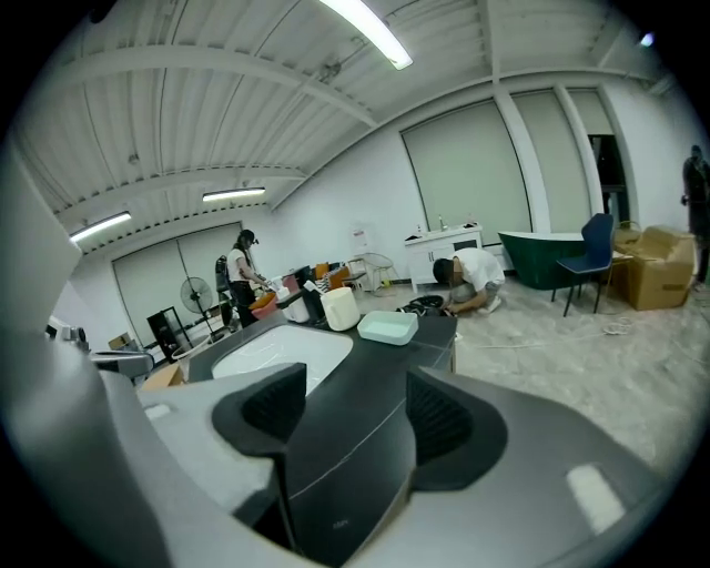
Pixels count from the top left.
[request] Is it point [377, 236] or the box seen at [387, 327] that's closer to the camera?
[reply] The box seen at [387, 327], I think.
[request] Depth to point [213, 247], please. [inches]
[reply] It's about 135.0 in away.
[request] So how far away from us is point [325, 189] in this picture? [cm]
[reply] Depth: 328.5 cm.
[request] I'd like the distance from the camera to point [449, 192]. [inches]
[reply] Point [449, 192] sits about 86.5 in away.
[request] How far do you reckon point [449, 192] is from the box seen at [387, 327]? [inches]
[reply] Looks like 107.9 in.
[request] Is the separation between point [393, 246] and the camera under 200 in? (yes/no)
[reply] Yes.
